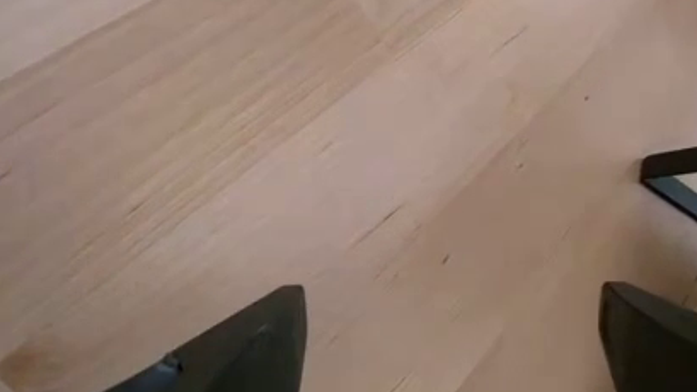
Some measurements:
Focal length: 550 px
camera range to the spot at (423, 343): 168 millimeters
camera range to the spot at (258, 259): 148 millimeters
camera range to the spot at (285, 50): 157 millimeters
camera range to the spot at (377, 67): 171 millimeters
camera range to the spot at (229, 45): 150 millimeters
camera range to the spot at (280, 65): 156 millimeters
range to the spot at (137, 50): 140 millimeters
